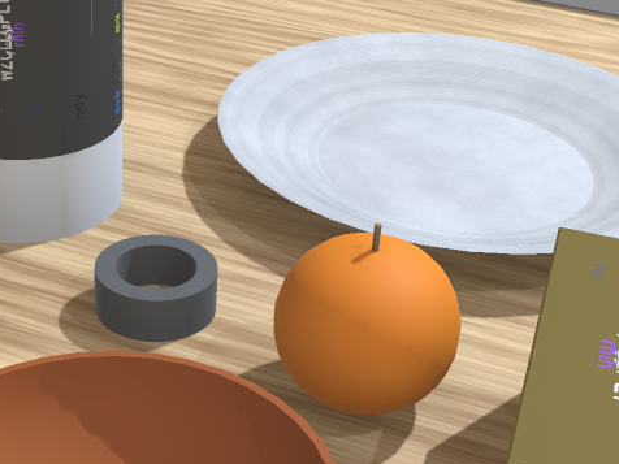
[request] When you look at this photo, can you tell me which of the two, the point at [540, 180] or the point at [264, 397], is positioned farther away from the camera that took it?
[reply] The point at [540, 180] is farther.
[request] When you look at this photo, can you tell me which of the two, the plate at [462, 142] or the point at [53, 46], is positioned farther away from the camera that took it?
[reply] The plate at [462, 142] is farther.
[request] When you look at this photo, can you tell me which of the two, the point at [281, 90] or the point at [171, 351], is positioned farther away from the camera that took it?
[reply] The point at [281, 90] is farther.
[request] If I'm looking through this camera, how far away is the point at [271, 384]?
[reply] Approximately 0.476 m.
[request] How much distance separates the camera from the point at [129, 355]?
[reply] Roughly 0.422 m.
